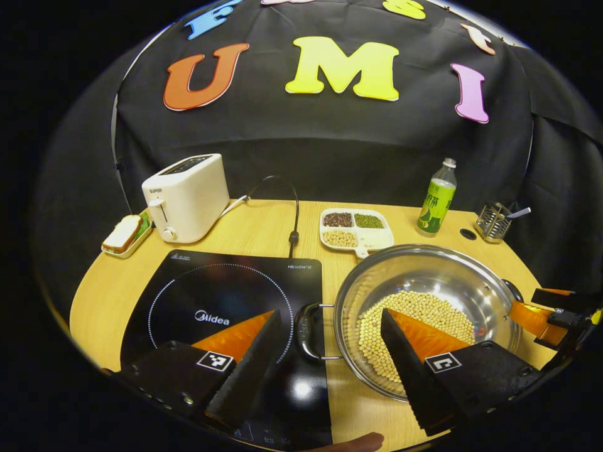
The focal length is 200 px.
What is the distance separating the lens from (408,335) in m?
0.094

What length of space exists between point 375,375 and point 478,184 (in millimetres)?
748

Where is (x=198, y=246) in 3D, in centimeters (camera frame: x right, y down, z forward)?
(-22.0, 4.7, 38.6)

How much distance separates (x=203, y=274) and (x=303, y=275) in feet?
0.478

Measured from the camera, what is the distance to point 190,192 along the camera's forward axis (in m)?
0.347

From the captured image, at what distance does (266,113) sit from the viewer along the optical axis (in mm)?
513

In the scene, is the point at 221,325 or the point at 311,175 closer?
the point at 221,325

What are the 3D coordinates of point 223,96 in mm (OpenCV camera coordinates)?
(-271, -454, 470)

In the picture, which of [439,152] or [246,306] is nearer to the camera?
[246,306]

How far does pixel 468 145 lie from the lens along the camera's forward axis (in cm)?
44.9

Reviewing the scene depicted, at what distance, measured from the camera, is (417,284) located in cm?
24.9

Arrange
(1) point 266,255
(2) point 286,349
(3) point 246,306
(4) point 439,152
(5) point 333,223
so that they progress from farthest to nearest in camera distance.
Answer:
(4) point 439,152 > (5) point 333,223 > (1) point 266,255 > (3) point 246,306 > (2) point 286,349

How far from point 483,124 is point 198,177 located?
2.853ft

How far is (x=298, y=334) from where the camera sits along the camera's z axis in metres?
0.174

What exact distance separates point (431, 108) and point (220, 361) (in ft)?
2.511

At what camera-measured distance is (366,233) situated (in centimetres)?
39.0

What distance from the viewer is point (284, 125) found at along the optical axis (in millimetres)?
530
